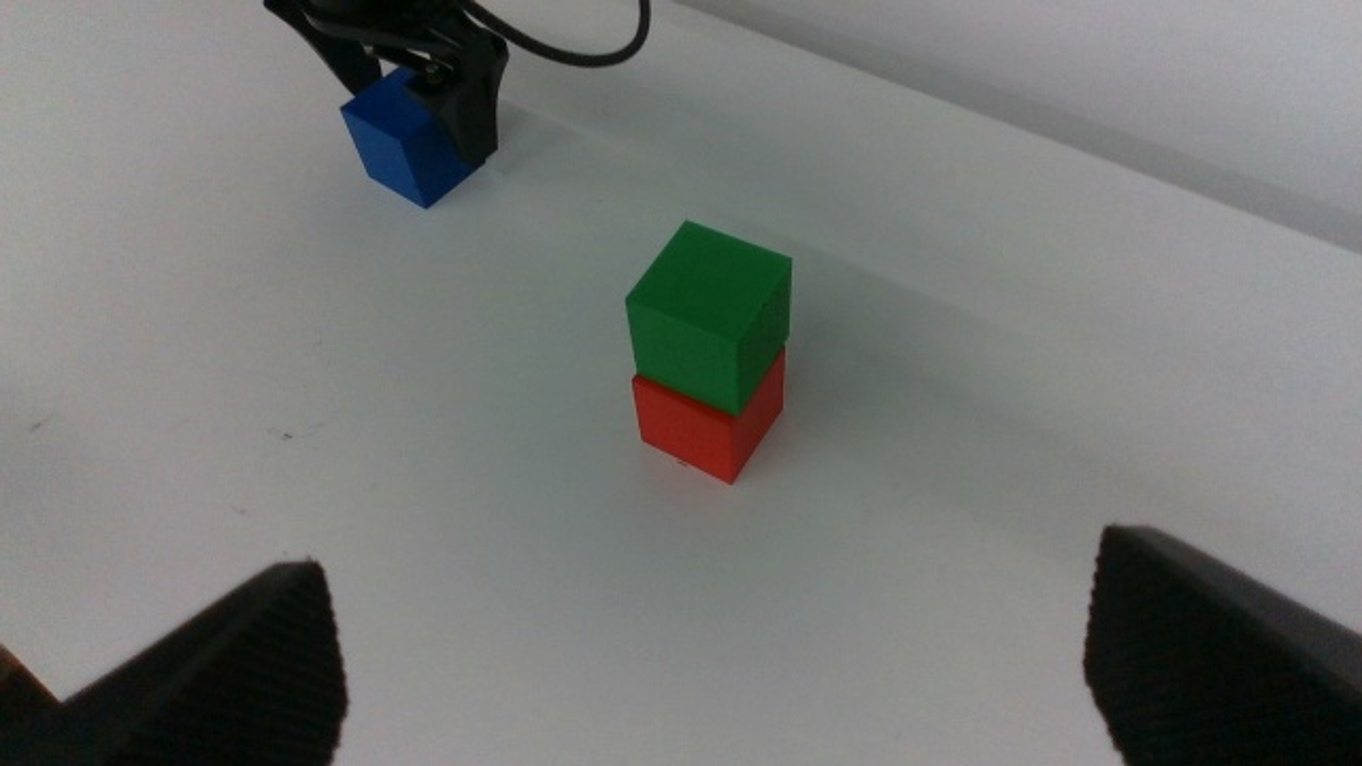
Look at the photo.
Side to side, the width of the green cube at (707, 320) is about 6.7 centimeters.
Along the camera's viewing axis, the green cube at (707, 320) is 36.9 centimeters out.
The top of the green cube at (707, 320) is 10.2 centimeters above the table.
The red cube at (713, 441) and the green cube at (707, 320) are 7.2 centimeters apart.
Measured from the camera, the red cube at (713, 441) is 42.1 centimeters away.
